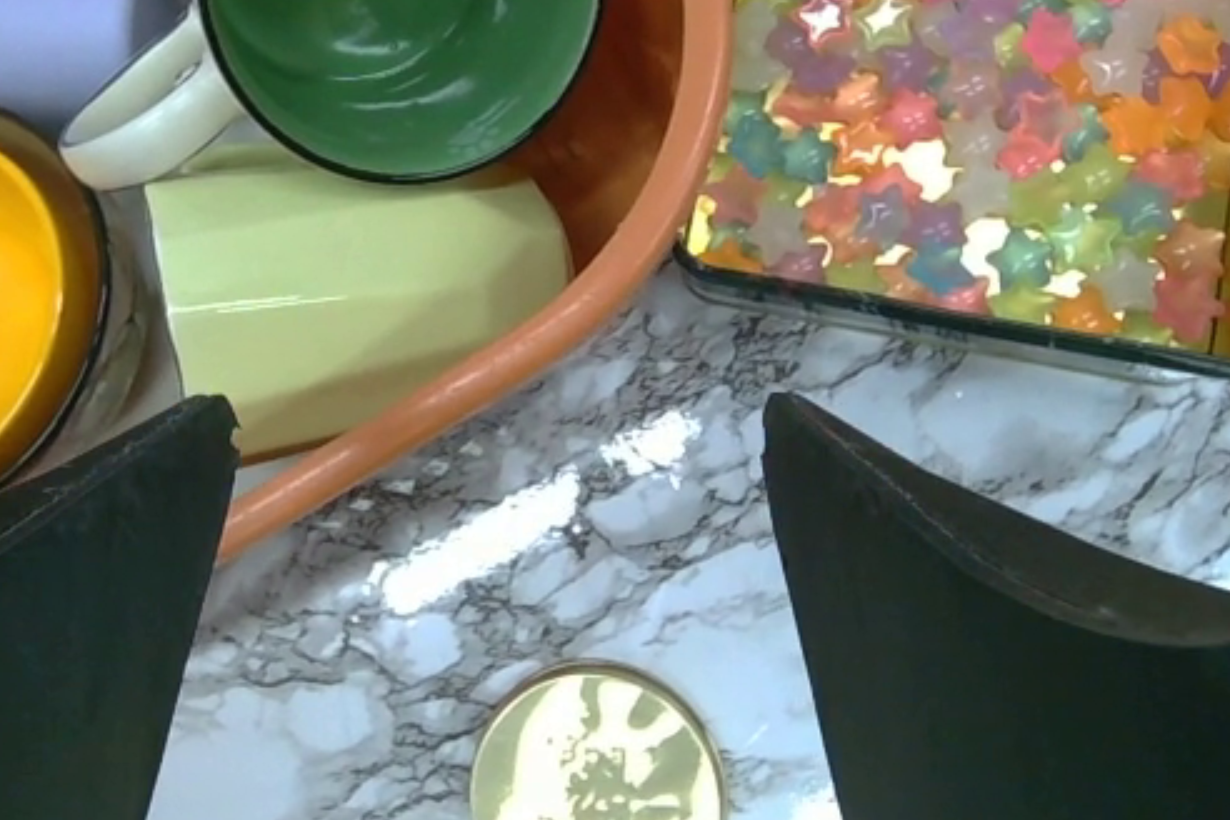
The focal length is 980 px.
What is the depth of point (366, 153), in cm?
25.7
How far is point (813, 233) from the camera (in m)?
0.329
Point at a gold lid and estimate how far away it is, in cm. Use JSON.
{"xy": [598, 776], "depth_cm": 31.8}
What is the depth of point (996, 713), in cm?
7.5
